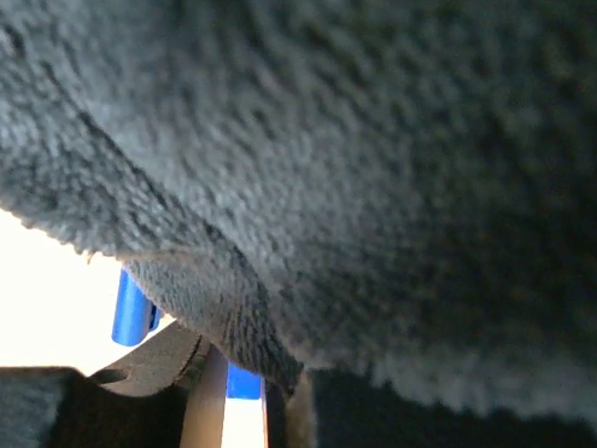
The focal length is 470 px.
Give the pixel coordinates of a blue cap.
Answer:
(244, 382)

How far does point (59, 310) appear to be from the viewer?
0.521 feet

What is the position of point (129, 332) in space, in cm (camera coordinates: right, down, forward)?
(-5.5, 3.5, 14.8)

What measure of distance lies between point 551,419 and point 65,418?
0.035 meters

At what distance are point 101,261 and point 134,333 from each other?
0.026m

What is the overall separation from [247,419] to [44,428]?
164 millimetres

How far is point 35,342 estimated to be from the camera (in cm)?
16.6

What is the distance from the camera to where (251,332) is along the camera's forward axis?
6.9 cm

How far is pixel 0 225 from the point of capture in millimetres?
143

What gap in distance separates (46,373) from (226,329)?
0.041 meters

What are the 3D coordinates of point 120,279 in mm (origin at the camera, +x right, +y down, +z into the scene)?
(-56, 17, 144)

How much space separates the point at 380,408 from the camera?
0.033 metres

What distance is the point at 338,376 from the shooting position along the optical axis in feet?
0.113

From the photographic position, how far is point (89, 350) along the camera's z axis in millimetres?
167

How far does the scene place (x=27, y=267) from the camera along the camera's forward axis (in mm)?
150
